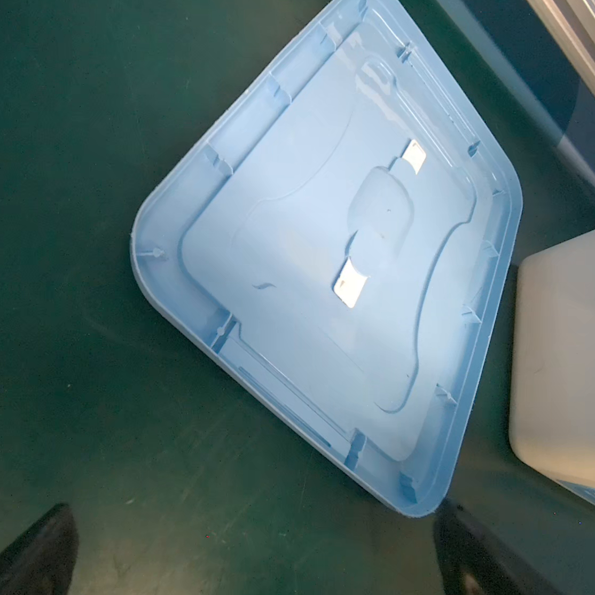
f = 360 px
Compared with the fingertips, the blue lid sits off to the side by 4.8 cm to the right.
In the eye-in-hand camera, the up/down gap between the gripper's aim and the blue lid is 0.7 cm up.
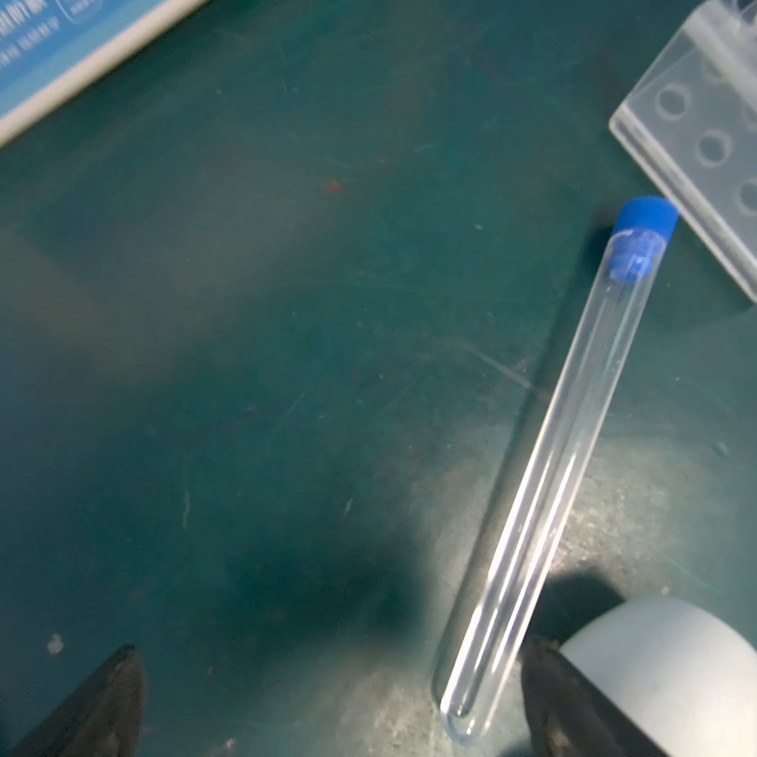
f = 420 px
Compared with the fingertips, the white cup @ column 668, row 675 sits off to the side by 8.0 cm to the right.
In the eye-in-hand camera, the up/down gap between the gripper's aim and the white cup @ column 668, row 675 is 0.6 cm down.
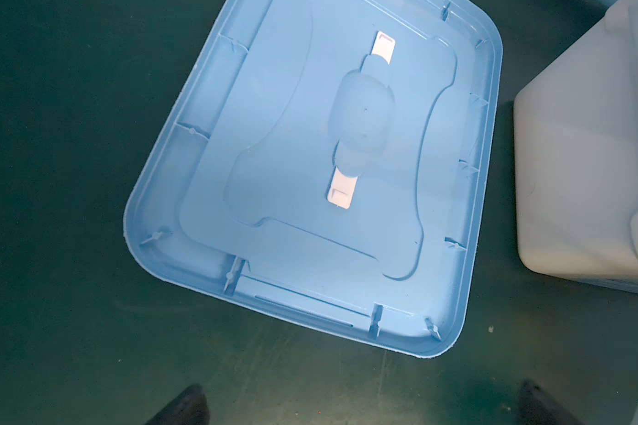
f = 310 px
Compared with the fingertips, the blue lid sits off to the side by 2.6 cm to the left.
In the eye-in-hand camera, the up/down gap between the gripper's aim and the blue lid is 2.1 cm up.
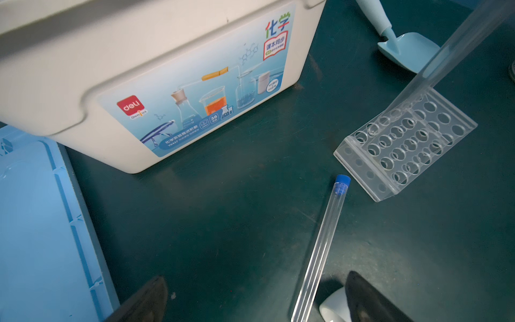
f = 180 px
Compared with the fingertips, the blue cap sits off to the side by 10.6 cm to the right.
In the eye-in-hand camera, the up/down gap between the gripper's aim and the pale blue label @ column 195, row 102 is 6.9 cm up.
